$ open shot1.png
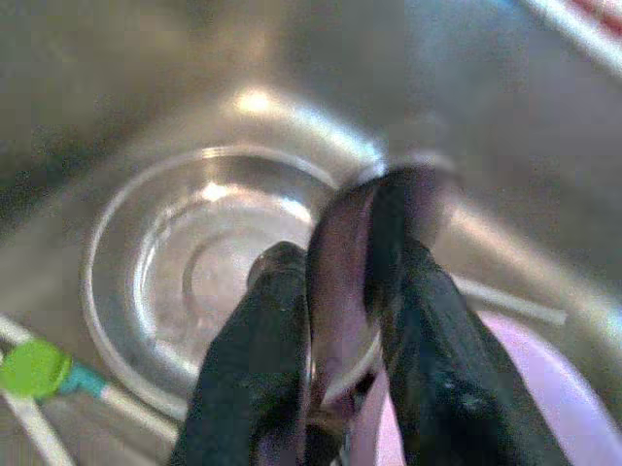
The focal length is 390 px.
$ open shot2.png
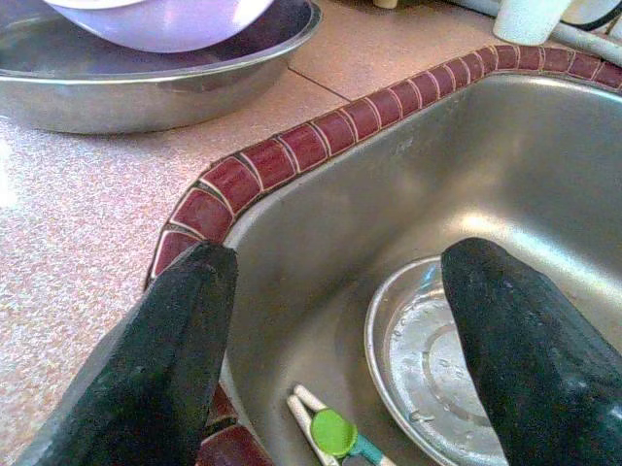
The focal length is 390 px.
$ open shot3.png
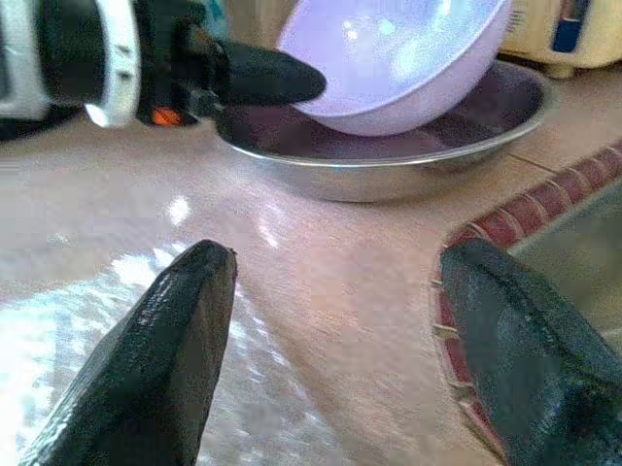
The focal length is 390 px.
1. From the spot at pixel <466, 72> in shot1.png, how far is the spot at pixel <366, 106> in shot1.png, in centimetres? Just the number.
6.2
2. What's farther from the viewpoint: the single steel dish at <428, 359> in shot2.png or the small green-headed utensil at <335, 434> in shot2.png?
single steel dish
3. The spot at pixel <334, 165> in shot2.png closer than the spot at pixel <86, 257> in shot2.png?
No
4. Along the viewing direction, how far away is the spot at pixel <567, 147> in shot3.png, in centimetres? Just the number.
22.7
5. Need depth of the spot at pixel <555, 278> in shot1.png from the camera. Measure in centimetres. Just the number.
26.0
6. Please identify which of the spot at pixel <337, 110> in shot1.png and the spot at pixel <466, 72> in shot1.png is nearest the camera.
spot at pixel <466, 72> in shot1.png
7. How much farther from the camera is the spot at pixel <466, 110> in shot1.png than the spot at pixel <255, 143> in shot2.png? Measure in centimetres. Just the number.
6.7
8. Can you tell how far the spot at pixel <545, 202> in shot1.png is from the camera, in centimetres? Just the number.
23.9
